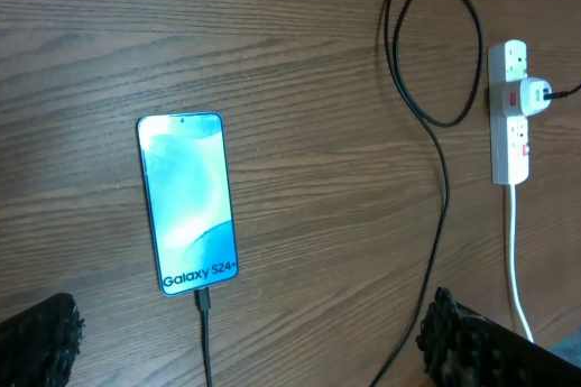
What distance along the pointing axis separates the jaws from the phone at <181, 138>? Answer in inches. Looks like 9.1 inches.
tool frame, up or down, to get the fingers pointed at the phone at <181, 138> Move down.
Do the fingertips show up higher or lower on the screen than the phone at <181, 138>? The fingertips are lower in the shot.
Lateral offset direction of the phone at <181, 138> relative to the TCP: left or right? I'm going with left.
